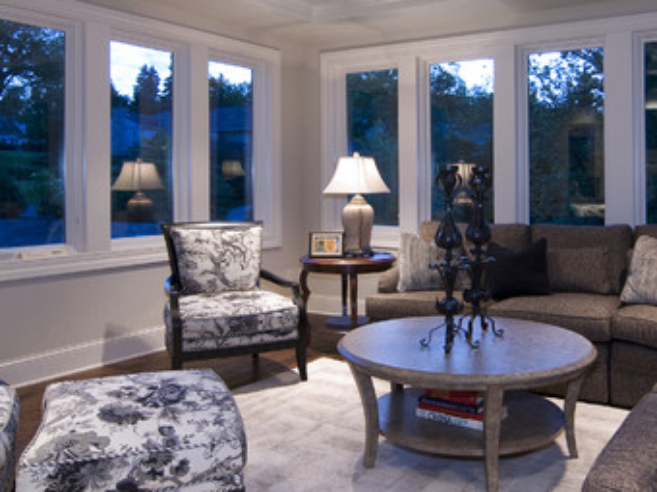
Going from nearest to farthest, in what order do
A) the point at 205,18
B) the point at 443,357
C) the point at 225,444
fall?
1. the point at 225,444
2. the point at 443,357
3. the point at 205,18

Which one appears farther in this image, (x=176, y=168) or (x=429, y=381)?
(x=176, y=168)

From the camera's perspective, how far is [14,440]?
2443mm

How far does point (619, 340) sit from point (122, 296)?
10.9ft

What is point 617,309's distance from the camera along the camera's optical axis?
3.65m

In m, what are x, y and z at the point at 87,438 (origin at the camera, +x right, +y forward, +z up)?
(-0.68, 2.18, -0.56)

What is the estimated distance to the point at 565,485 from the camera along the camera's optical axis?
103 inches

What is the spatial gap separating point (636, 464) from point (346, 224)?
138 inches

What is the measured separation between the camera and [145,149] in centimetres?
526

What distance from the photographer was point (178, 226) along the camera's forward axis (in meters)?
4.53

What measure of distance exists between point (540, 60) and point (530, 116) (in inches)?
17.2

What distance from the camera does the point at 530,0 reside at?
4570 mm

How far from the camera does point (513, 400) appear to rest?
3.07 meters

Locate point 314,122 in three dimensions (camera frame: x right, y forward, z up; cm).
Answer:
(-11, 628, 113)

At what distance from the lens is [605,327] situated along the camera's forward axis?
3506mm

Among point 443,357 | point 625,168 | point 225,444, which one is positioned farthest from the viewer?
point 625,168

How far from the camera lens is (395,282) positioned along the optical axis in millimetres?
4640

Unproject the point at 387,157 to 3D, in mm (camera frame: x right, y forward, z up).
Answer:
(529, 5997, 785)

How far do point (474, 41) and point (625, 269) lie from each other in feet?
7.38

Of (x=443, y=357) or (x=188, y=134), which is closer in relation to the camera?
(x=443, y=357)

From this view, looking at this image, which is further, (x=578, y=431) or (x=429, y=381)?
(x=578, y=431)

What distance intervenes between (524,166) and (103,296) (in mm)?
3130

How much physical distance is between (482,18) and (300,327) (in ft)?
8.96
